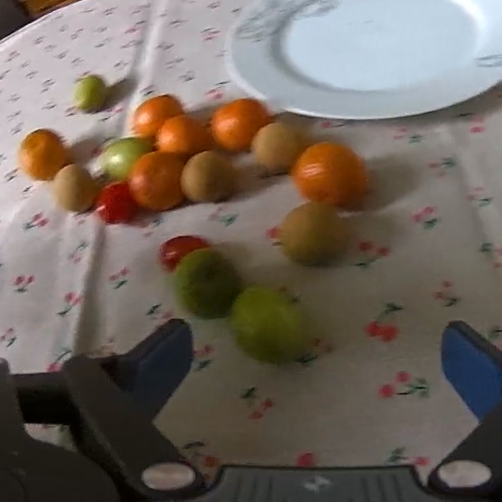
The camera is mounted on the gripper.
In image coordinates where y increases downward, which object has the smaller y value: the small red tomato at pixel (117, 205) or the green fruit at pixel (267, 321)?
the small red tomato
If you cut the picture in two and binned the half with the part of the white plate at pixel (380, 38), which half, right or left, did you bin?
right
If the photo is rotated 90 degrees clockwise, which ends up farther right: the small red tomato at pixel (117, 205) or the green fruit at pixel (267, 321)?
the small red tomato
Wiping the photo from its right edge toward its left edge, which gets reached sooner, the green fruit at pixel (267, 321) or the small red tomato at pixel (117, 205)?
the green fruit
